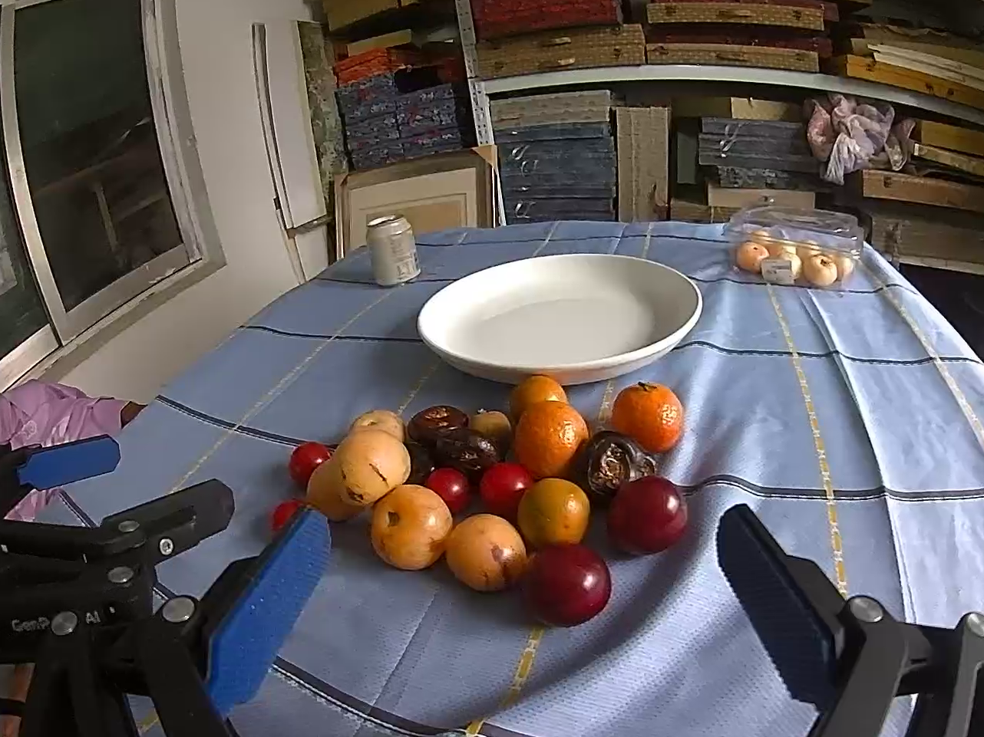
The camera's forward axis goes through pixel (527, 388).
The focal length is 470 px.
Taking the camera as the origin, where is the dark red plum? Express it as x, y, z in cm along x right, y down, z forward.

(2.0, 8.7, 18.5)

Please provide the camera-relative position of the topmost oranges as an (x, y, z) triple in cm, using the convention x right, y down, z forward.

(1.6, 3.3, 25.9)

